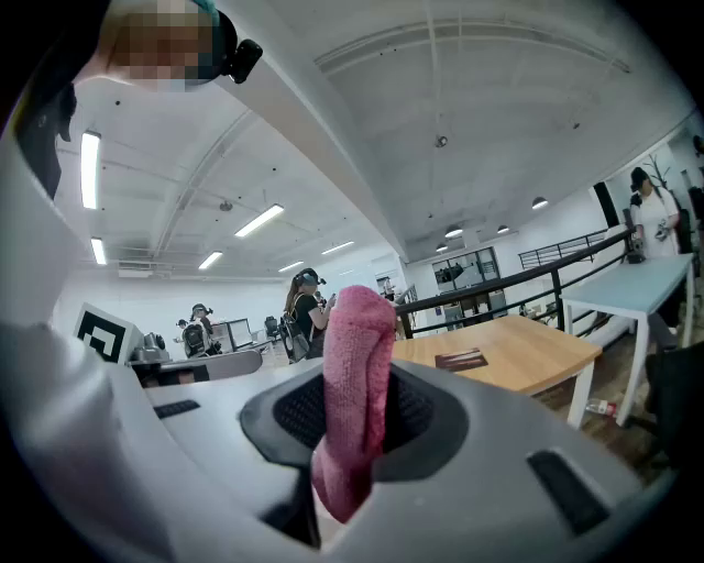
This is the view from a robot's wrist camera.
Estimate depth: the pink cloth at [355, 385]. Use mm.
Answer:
72 millimeters.
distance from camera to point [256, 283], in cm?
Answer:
584.0 centimeters.
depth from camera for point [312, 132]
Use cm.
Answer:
78.6 centimeters.
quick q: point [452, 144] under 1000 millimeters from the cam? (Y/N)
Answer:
N.
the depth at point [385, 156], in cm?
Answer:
263.5 centimeters.
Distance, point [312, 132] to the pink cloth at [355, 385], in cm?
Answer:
117.3 centimeters.
